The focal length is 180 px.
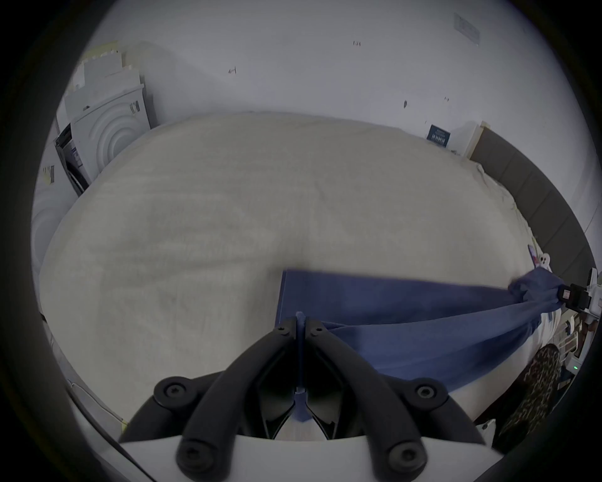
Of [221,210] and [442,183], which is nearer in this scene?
[221,210]

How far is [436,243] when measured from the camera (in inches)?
10.31

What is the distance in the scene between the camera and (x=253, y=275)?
0.674 ft

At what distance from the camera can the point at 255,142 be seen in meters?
0.437

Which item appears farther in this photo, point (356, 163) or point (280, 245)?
point (356, 163)

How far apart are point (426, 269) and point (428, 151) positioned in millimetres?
725

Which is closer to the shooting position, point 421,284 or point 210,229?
point 421,284

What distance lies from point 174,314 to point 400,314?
0.887 feet

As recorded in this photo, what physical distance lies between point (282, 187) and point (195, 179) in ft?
0.632

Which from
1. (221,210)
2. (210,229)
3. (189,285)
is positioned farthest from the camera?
(221,210)

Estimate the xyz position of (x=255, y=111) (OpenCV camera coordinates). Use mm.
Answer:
(-266, -745, 820)

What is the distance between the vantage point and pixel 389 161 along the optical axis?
17.24 inches

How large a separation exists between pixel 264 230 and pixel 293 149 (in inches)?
11.06

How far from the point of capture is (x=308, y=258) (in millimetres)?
225

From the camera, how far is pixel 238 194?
0.956 ft

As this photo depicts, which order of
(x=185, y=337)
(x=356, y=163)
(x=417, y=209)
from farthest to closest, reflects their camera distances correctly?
(x=356, y=163)
(x=417, y=209)
(x=185, y=337)

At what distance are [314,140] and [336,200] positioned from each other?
11.35 inches

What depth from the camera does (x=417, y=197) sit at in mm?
341

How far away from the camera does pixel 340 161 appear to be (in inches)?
15.52

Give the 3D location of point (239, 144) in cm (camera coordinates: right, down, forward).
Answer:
(-17.3, -27.1, 42.9)

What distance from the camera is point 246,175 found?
0.328m

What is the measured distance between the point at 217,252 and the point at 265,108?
973mm

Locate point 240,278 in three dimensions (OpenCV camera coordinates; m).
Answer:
(-0.072, 0.044, 0.201)
